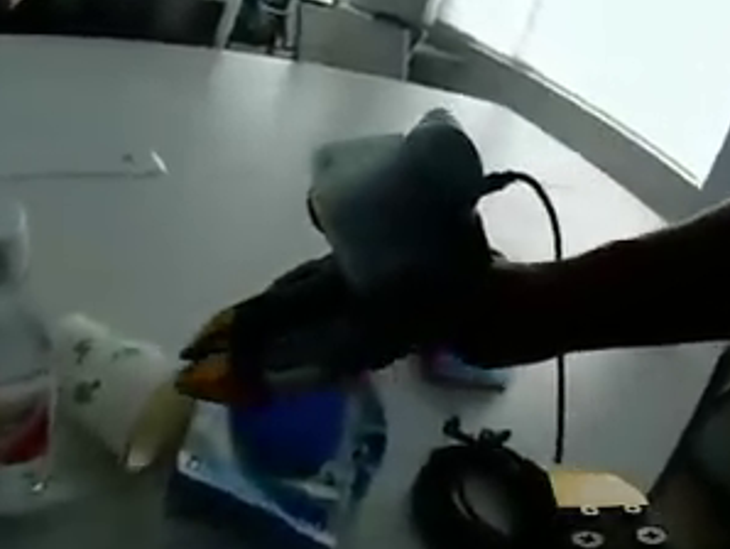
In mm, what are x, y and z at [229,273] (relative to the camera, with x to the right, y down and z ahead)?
(-121, 0, 453)

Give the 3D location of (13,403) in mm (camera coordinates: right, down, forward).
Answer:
(-128, 52, 158)

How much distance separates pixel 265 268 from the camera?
18.79 inches

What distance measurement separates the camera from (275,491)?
0.976ft

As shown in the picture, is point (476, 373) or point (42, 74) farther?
point (42, 74)

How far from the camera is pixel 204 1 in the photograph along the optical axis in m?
1.114

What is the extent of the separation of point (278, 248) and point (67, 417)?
27.8 cm

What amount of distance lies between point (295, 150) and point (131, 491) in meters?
0.549

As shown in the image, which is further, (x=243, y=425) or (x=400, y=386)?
(x=400, y=386)

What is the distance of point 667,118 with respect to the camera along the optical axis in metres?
1.972

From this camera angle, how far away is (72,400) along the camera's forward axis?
246mm

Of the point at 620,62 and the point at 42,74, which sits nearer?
the point at 42,74

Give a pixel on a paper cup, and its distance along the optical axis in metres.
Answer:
[111, 388], 0.248 metres

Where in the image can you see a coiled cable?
[469,491]

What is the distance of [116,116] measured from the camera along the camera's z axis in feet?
2.060

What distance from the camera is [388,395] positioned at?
0.406 metres

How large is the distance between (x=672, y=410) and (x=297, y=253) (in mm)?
484

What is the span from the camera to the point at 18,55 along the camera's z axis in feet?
2.320

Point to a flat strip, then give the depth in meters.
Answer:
(33, 165), 0.468 meters

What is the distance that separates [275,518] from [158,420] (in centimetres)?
8.9
